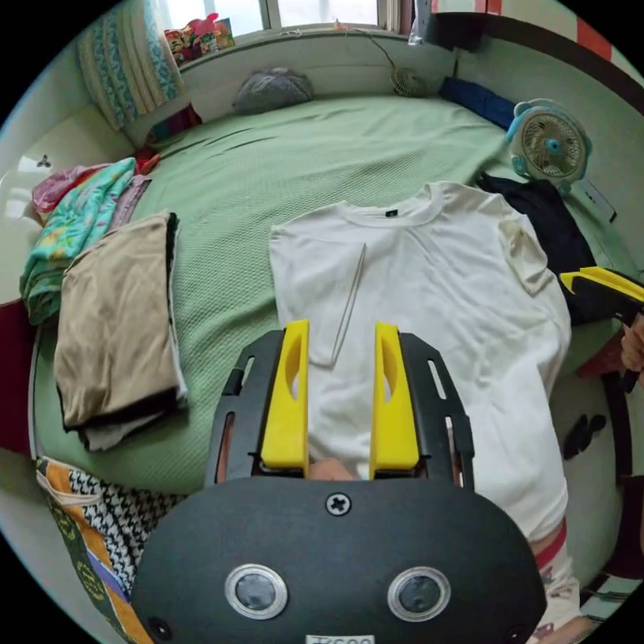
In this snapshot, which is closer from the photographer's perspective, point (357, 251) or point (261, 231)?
point (357, 251)

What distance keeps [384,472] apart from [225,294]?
276 mm

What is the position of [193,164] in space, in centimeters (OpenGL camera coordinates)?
(-39.6, 47.8, -52.0)

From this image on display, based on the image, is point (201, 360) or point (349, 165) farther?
point (349, 165)

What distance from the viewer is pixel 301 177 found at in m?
0.372

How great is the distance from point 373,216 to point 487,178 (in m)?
0.288

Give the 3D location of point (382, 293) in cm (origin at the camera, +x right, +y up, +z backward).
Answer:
(7.1, 3.4, -25.6)

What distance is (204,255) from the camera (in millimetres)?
308

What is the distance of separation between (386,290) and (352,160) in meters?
0.323

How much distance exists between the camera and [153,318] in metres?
0.225

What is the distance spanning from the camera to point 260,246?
0.306m

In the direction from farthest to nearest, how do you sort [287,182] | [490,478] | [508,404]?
[287,182], [508,404], [490,478]

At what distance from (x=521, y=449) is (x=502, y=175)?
1.881 feet

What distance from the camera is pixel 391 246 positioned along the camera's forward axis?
27.5 cm

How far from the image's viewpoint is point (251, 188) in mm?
376

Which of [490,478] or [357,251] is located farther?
[357,251]

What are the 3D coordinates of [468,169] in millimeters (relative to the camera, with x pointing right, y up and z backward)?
(294, 329, -339)

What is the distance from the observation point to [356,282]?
0.864 feet

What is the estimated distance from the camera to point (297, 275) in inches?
10.77

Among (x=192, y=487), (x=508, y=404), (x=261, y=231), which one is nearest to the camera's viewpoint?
(x=508, y=404)

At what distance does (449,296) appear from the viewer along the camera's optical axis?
244mm

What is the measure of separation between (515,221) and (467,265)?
16.5cm

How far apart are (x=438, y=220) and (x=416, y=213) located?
3.8cm
